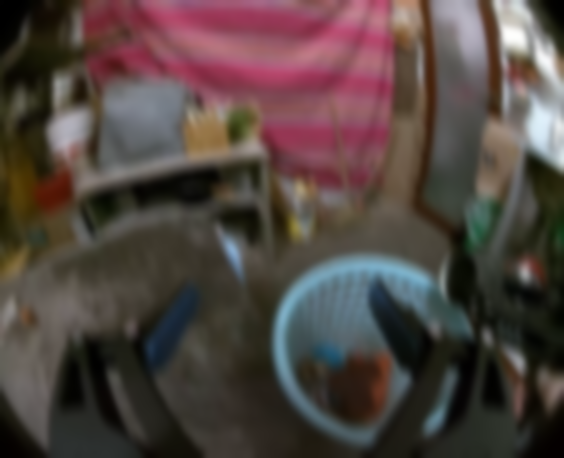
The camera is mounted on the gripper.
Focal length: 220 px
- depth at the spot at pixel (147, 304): 235 mm
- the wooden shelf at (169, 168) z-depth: 638 mm
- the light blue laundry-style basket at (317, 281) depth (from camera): 274 mm
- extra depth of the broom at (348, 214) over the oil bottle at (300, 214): 217 mm
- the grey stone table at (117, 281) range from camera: 265 mm
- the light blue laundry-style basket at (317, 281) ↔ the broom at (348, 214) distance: 1102 mm
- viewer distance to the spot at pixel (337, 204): 1406 mm
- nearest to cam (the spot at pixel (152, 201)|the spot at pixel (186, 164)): The spot at pixel (186, 164)
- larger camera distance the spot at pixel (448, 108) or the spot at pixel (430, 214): The spot at pixel (430, 214)
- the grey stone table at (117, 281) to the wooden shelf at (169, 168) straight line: 477 mm
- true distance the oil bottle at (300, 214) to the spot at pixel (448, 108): 1199 mm
